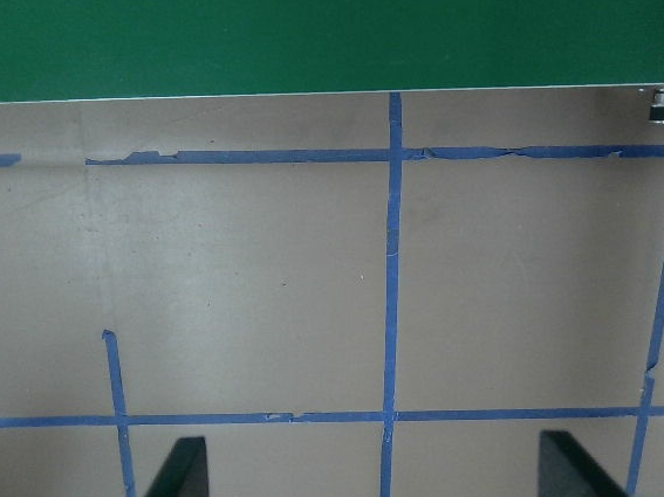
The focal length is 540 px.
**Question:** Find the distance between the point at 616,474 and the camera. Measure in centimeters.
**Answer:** Approx. 52.6 cm.

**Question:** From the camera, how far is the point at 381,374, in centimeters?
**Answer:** Approx. 49.3 cm.

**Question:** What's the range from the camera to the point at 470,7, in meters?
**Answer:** Approx. 0.347 m.

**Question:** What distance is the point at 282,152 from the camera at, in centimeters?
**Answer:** Approx. 43.8 cm.

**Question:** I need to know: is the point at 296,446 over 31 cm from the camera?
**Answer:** Yes.

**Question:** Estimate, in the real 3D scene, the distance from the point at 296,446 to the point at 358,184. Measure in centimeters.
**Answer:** Approx. 25.3 cm.

